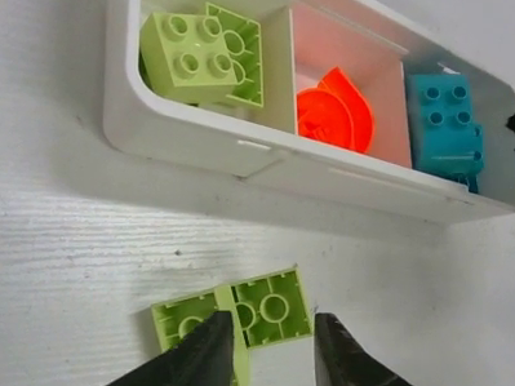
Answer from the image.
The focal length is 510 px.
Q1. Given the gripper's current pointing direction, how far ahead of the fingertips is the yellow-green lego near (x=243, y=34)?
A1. 17.5 cm

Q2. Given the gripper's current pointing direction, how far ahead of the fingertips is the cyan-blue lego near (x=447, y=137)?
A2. 16.1 cm

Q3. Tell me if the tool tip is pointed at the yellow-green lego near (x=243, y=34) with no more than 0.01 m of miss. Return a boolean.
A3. False

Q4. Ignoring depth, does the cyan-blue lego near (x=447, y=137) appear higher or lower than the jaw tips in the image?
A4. Higher

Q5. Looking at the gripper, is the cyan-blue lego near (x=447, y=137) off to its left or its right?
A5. Right

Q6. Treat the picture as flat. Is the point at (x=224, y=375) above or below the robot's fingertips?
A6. Below

